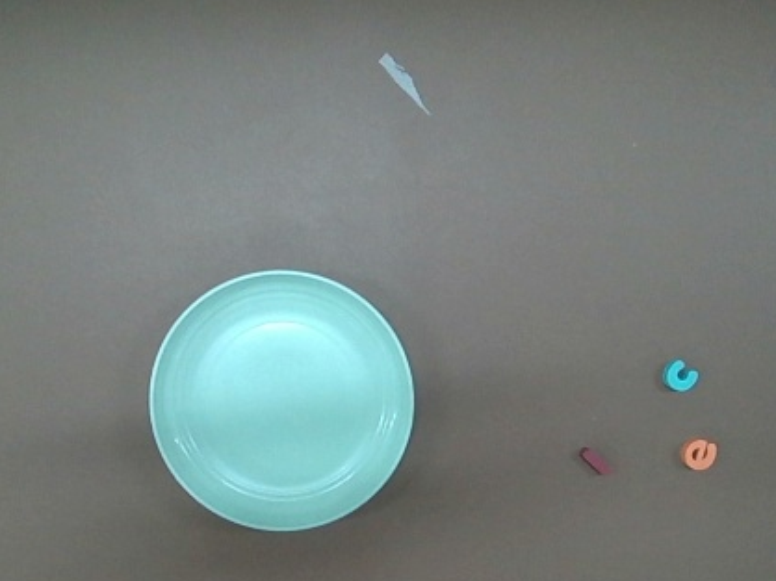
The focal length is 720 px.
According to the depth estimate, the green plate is 556 millimeters from the camera.
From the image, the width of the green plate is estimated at 197 millimeters.
